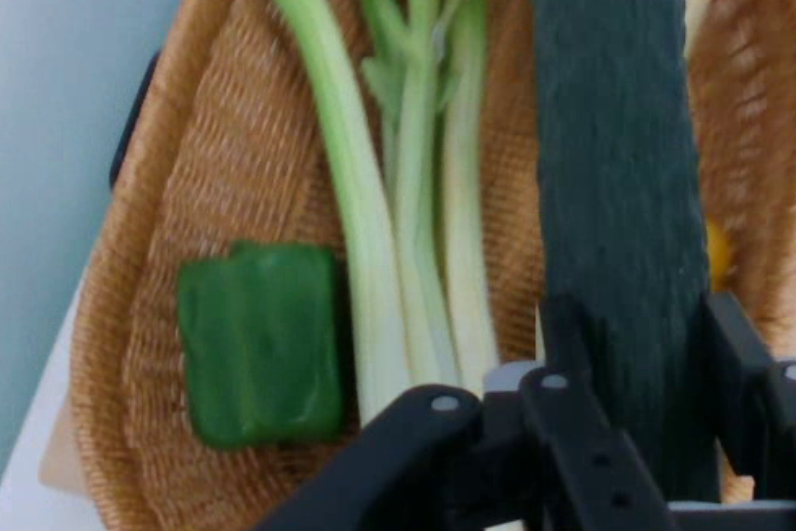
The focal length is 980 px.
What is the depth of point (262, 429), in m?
0.377
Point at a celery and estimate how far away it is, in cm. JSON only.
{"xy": [406, 175], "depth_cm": 39.3}
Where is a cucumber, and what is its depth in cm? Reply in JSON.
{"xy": [611, 142], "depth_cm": 19.1}
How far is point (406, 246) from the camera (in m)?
0.389
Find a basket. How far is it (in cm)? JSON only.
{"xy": [204, 158], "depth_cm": 42.6}
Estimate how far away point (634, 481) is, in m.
0.116
